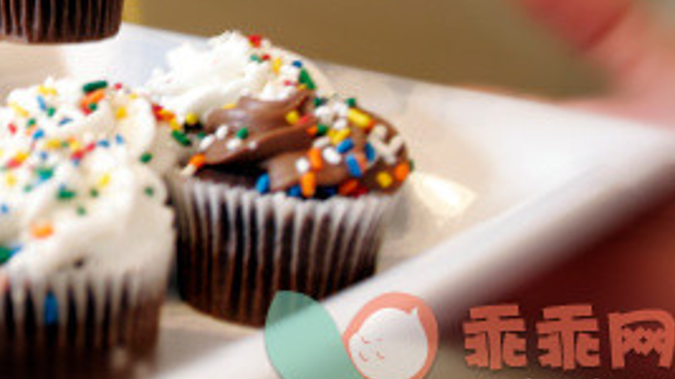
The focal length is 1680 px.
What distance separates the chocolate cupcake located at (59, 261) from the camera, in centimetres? 32 centimetres
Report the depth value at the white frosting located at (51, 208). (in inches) 13 inches
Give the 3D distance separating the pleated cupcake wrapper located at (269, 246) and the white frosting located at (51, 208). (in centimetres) 6 centimetres
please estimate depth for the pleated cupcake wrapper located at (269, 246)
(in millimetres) 354 millimetres
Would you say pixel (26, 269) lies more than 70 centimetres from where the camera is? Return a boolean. false
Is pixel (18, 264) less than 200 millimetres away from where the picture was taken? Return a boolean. false
